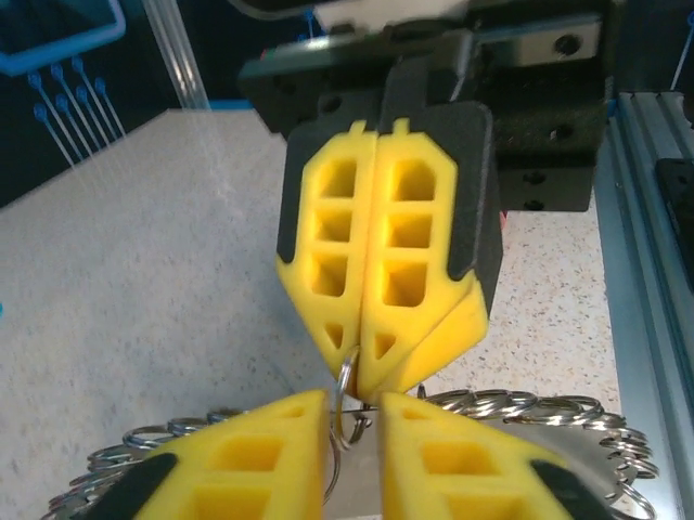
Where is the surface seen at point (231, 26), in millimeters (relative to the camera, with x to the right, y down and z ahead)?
(-199, -401, 721)

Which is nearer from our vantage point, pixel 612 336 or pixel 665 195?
pixel 612 336

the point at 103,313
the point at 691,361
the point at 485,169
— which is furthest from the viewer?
the point at 103,313

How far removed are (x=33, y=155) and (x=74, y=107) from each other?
99mm

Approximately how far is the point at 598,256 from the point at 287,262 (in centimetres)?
31.5

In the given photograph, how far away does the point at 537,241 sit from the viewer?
0.36 meters

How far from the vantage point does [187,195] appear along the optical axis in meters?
0.52

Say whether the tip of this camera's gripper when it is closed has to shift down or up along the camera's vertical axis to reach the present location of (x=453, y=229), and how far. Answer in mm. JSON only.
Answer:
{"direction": "up", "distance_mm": 41}

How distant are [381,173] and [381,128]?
0.01m

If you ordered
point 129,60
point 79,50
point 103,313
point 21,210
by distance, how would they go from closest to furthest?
point 103,313, point 21,210, point 79,50, point 129,60

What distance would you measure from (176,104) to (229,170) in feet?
1.18

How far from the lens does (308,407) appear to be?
81 mm

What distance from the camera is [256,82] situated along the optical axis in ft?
0.41

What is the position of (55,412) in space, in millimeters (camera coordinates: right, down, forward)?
(-202, 106, 290)

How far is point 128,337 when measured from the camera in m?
0.34

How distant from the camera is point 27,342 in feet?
1.14

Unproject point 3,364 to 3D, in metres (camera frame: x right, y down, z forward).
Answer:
(-0.274, 0.084, 0.333)

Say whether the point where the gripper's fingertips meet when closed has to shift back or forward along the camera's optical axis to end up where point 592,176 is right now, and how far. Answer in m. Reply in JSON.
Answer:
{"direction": "forward", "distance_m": 0.032}

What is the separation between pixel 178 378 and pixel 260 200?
0.775ft

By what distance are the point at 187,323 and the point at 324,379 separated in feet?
0.43

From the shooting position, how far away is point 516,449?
6.7 centimetres

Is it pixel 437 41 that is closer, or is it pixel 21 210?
pixel 437 41

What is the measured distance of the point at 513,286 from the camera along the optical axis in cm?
32.4

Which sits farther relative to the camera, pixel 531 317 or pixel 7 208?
pixel 7 208

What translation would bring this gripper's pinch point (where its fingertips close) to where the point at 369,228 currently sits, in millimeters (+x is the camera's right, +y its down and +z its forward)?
(4, -42, 7)

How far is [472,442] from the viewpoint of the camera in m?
0.07

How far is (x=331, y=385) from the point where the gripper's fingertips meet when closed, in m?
0.19
